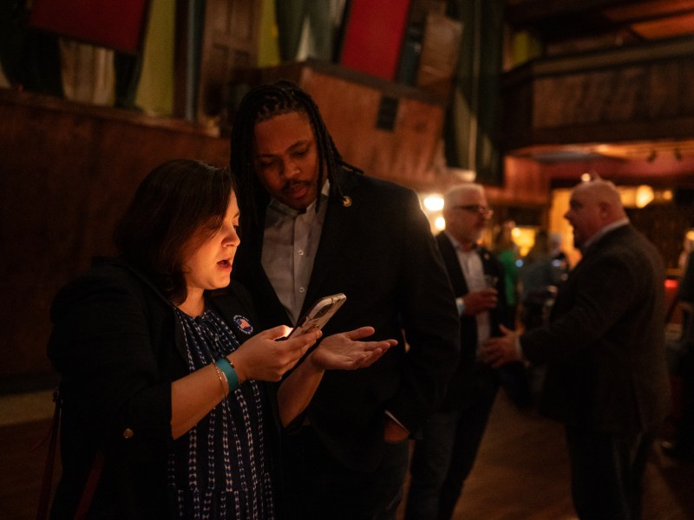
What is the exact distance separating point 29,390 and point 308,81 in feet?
12.9

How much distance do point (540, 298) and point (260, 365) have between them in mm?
5059

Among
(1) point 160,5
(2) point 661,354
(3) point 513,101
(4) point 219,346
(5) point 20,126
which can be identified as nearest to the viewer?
(4) point 219,346

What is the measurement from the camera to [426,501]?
8.43 feet

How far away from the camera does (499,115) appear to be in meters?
10.5

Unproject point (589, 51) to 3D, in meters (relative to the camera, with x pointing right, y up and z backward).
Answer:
(3.46, 2.98, -9.08)

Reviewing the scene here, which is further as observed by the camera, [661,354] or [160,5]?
[160,5]

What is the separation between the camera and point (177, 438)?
3.89 ft

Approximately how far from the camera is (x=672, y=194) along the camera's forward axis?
10.6 m

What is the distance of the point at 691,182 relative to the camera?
10336 mm

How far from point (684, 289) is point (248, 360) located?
14.0 feet

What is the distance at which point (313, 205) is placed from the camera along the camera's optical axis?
5.82ft

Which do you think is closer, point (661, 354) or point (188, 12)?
point (661, 354)

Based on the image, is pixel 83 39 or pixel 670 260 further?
pixel 670 260

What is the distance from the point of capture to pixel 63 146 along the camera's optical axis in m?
5.07

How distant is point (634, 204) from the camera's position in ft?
37.6

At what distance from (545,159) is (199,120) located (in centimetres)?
719

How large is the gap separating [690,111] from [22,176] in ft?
25.9

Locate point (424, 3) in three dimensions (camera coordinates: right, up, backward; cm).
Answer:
(115, 380, -943)

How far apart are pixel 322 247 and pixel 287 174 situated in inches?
8.3

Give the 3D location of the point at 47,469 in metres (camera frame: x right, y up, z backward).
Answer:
(-0.61, -0.43, -1.30)

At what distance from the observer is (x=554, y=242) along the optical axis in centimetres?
816

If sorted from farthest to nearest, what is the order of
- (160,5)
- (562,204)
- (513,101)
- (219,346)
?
1. (562,204)
2. (513,101)
3. (160,5)
4. (219,346)
